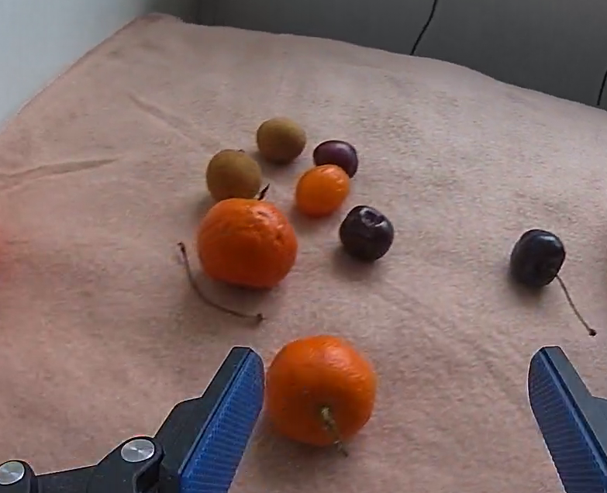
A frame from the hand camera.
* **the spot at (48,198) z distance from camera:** 226 millimeters
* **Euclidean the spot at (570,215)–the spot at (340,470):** 200 millimeters
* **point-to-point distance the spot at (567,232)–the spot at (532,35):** 322 millimeters
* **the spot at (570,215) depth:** 249 millimeters
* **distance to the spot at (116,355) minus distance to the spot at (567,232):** -67 millimeters
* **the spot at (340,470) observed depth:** 148 millimeters
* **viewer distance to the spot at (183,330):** 182 millimeters
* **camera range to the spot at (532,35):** 444 millimeters
